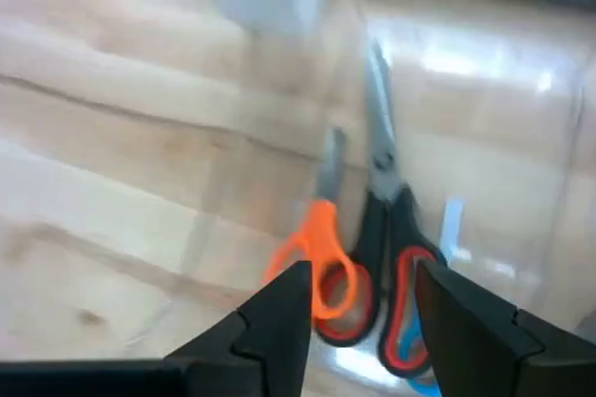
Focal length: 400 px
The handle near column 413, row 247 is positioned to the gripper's right.
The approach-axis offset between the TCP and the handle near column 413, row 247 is 0.103 metres.
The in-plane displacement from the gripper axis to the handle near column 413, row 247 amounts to 0.032 metres to the right and 0.038 metres down.
